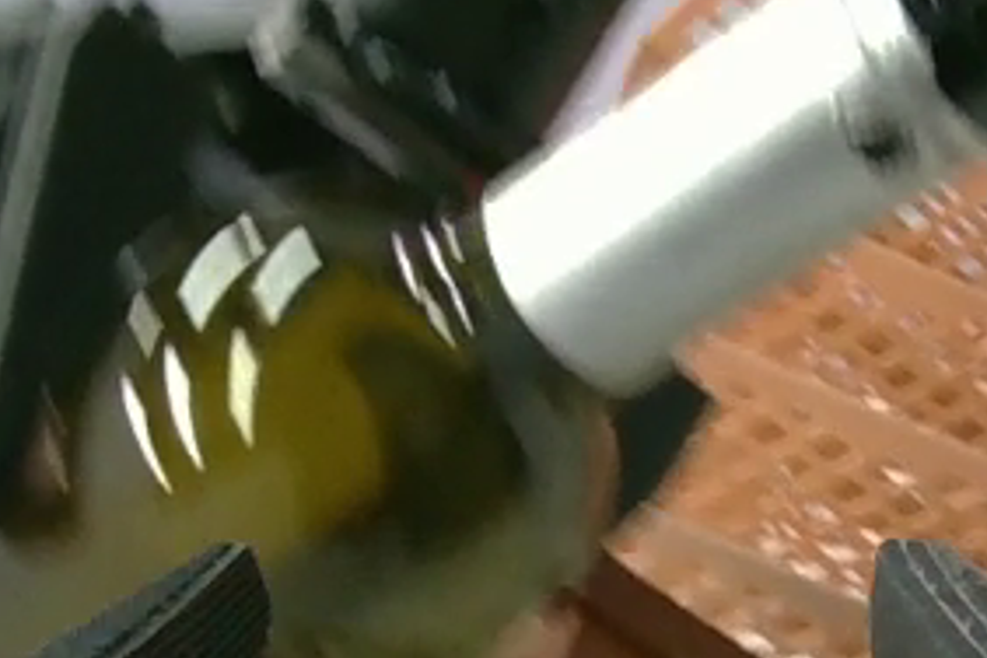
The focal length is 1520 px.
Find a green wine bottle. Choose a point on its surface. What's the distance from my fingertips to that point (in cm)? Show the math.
Where the fingertips would meet: at (562, 582), depth: about 14.9 cm
Green wine bottle: at (358, 379), depth: about 19.0 cm
Ahead = object depth - fingertip depth = 19.0 - 14.9 = 4.1 cm
Right of the fingertips: about -2.8 cm
Down from the fingertips: about -2.0 cm
Straight-line distance = sqrt(ahead^2 + right^2 + down^2) = sqrt(4.1^2 + (-2.8)^2 + (-2.0)^2) = 5.4 cm
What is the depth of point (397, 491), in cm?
19.5
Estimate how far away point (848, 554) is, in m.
0.60
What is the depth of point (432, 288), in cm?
18.8
